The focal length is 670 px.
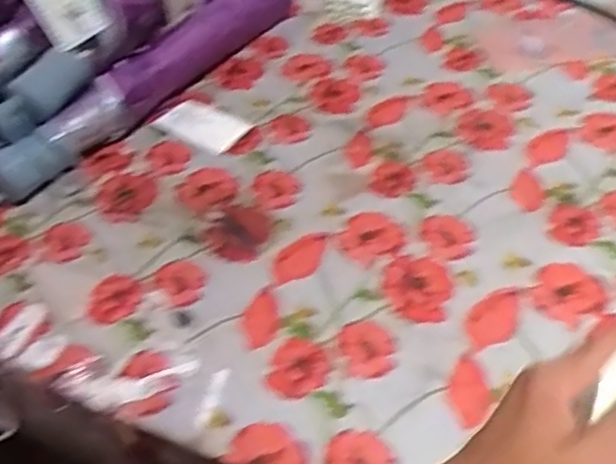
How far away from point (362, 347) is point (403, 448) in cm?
6.6

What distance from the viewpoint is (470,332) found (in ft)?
1.332

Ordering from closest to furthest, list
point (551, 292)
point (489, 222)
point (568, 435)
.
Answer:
1. point (568, 435)
2. point (551, 292)
3. point (489, 222)

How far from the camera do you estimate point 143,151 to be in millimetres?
525

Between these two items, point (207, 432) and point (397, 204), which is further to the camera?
point (397, 204)

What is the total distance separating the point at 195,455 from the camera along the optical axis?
1.215 ft

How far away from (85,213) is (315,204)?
0.540 ft

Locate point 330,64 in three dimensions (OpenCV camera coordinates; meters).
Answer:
(0.020, -0.149, 0.595)

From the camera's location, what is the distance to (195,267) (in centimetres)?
44.7

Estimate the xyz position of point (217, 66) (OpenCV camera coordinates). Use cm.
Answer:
(-8.1, -14.7, 59.7)

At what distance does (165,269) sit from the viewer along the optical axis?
0.446m

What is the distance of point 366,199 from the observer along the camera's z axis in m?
0.486

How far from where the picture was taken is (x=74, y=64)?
511 millimetres

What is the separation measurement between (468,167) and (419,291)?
0.407 feet

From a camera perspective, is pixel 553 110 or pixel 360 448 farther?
pixel 553 110

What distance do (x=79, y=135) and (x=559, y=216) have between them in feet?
1.156

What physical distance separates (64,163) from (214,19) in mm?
194

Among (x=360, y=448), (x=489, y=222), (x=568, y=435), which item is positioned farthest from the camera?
(x=489, y=222)

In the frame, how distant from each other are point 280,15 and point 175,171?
8.66 inches

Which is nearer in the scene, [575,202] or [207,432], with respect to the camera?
[207,432]

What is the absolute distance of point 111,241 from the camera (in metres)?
0.466

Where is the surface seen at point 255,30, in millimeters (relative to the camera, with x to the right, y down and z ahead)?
(-50, -190, 629)

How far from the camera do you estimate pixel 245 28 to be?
62.1 centimetres
